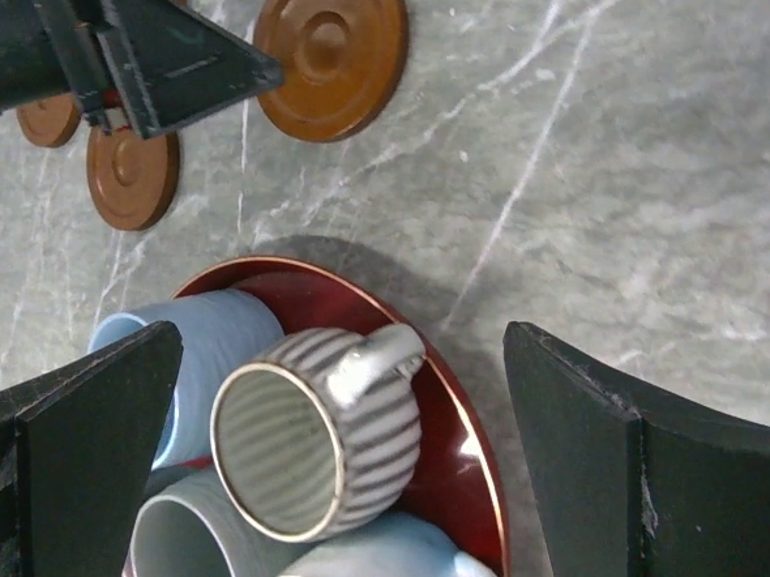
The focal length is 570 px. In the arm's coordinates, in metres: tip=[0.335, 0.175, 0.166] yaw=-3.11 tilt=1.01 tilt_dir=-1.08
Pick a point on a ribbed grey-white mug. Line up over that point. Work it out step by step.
Ribbed grey-white mug: pixel (350, 414)
Where the gripper would land: (537, 297)
Gap right in the image ≈ -0.059 m
Gap up in the image ≈ -0.049 m
Image right, in the arm's axes = (cos(yaw), sin(yaw)) = (cos(-3.11), sin(-3.11)) = (-1.000, -0.032)
Image up, in the arm's axes = (-sin(yaw), cos(yaw)) = (0.032, -1.000)
Move = gap right × image right + gap up × image up = -0.059 × (-1.000, -0.032) + (-0.049) × (0.032, -1.000) = (0.057, 0.051) m
Target = tip + move = (0.335, 0.175) + (0.057, 0.051) = (0.392, 0.226) m
Distance to move = √(0.057² + 0.051²) = 0.076 m
Already lined up (within 0.02 m)? 0.076 ≥ 0.02, so no
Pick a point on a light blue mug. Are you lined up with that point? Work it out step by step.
Light blue mug: pixel (227, 323)
Where the gripper would land: (537, 297)
Gap right in the image ≈ -0.167 m
Gap up in the image ≈ -0.019 m
Image right, in the arm's axes = (cos(yaw), sin(yaw)) = (cos(-3.11), sin(-3.11)) = (-1.000, -0.032)
Image up, in the arm's axes = (-sin(yaw), cos(yaw)) = (0.032, -1.000)
Move = gap right × image right + gap up × image up = -0.167 × (-1.000, -0.032) + (-0.019) × (0.032, -1.000) = (0.166, 0.024) m
Target = tip + move = (0.335, 0.175) + (0.166, 0.024) = (0.501, 0.199) m
Distance to move = √(0.166² + 0.024²) = 0.168 m
Lined up (within 0.02 m)? 0.168 ≥ 0.02, so no
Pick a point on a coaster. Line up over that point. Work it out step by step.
Coaster: pixel (334, 22)
Where the gripper would land: (537, 297)
Gap right in the image ≈ -0.112 m
Gap up in the image ≈ 0.155 m
Image right, in the arm's axes = (cos(yaw), sin(yaw)) = (cos(-3.11), sin(-3.11)) = (-1.000, -0.032)
Image up, in the arm's axes = (-sin(yaw), cos(yaw)) = (0.032, -1.000)
Move = gap right × image right + gap up × image up = -0.112 × (-1.000, -0.032) + 0.155 × (0.032, -1.000) = (0.117, -0.151) m
Target = tip + move = (0.335, 0.175) + (0.117, -0.151) = (0.452, 0.024) m
Distance to move = √(0.117² + (-0.151)²) = 0.191 m
Already lined up (within 0.02 m)? 0.191 ≥ 0.02, so no
